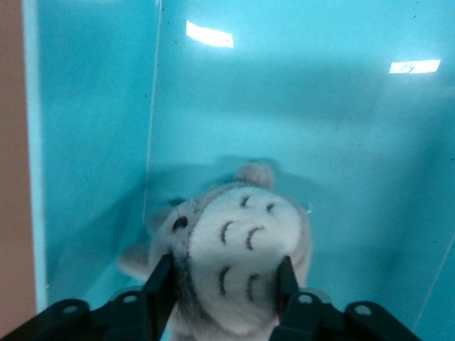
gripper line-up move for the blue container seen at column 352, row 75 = 7.4cm to the right, 11.3cm up.
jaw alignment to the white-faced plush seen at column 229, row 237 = 0.3cm to the right, 2.8cm up.
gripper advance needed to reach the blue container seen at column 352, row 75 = 3.5cm.
